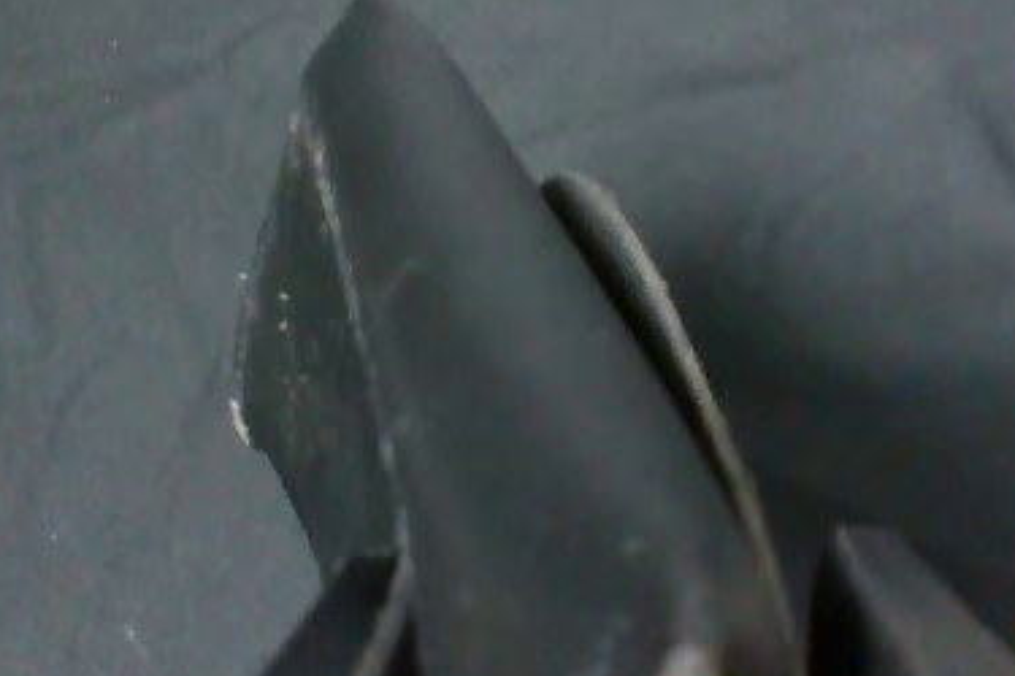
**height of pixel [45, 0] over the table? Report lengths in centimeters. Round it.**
about 0cm

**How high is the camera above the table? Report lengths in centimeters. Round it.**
about 37cm

